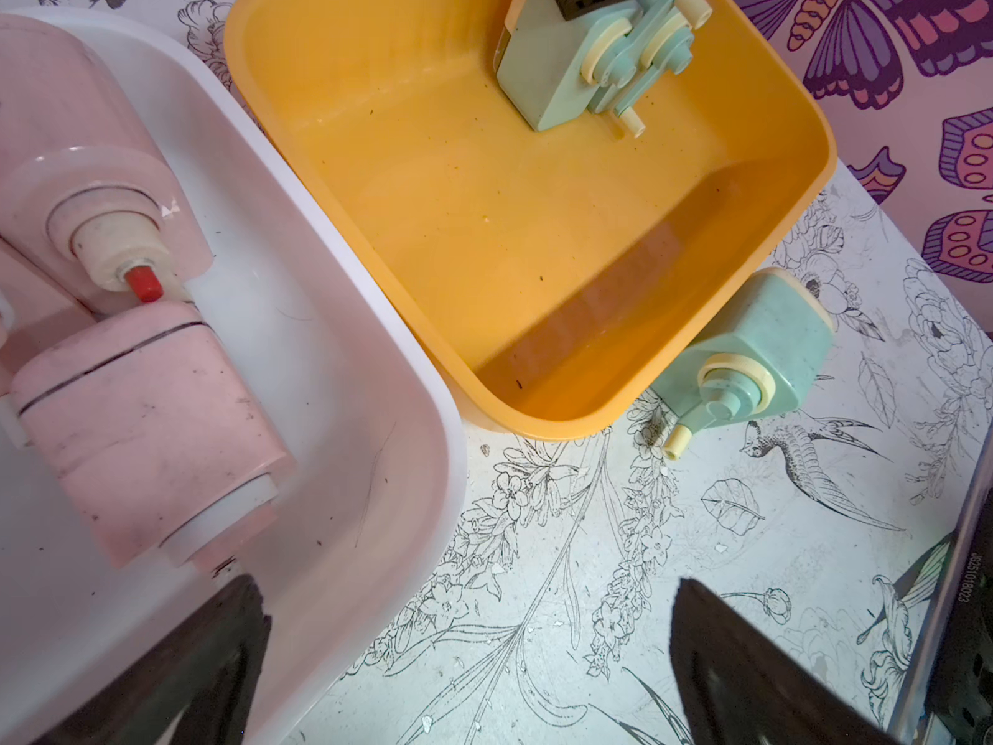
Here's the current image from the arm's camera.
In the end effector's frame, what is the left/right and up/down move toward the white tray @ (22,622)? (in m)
Left by 0.171 meters, down by 0.067 meters

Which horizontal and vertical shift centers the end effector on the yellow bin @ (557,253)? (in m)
Right by 0.060 meters, up by 0.023 meters

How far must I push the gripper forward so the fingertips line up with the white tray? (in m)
0.038 meters

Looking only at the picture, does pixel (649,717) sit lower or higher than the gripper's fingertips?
Lower

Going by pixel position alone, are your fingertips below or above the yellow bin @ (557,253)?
Below

